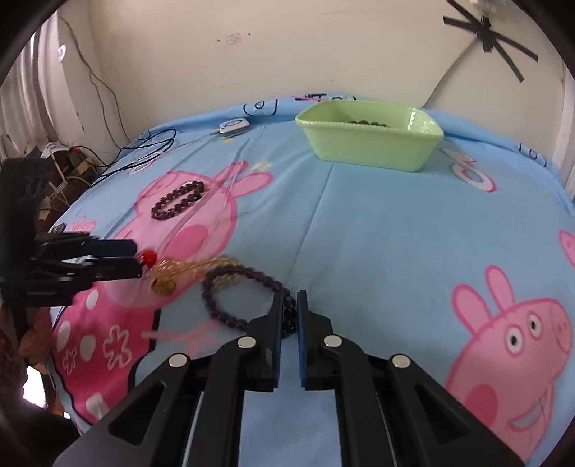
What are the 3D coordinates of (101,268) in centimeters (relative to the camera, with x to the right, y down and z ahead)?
(-14.0, 1.8, 11.9)

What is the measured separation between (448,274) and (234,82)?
0.51 m

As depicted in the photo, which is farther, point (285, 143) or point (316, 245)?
point (285, 143)

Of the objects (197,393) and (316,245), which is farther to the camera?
(316,245)

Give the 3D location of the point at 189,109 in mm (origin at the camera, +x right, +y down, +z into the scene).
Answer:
(-258, -350, 446)

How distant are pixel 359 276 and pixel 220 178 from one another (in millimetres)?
205

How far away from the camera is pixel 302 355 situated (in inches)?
2.88

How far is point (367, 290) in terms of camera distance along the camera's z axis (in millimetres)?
129

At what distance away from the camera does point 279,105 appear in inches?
14.19

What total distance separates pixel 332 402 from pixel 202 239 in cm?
16.1

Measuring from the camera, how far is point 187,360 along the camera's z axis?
6.3 centimetres

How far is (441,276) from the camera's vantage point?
124 millimetres

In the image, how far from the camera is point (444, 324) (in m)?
0.10

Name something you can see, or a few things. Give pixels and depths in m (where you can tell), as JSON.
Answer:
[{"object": "small dark bead bracelet", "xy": [230, 287]}, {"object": "amber bracelet", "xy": [194, 269]}, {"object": "green basket", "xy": [370, 147], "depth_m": 0.207}]

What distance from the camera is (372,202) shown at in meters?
0.18

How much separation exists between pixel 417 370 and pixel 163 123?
72.0 centimetres

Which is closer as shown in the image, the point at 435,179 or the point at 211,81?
the point at 435,179

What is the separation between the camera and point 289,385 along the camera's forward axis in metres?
0.10
